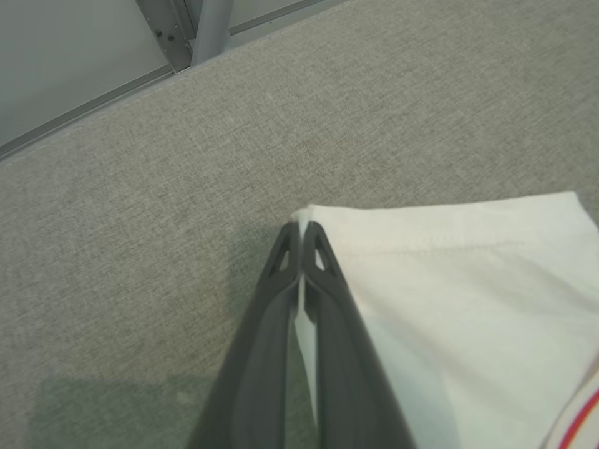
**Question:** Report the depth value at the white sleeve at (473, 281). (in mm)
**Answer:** approx. 122 mm

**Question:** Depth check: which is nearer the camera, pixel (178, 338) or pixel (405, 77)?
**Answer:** pixel (178, 338)

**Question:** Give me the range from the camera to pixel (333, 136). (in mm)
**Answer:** approx. 138 mm

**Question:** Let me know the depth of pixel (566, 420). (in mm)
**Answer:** approx. 107 mm

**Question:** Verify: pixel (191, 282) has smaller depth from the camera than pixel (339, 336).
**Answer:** nope

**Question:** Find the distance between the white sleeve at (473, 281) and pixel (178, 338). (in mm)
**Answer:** approx. 116 mm

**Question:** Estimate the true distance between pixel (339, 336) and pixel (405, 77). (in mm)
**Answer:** approx. 135 mm

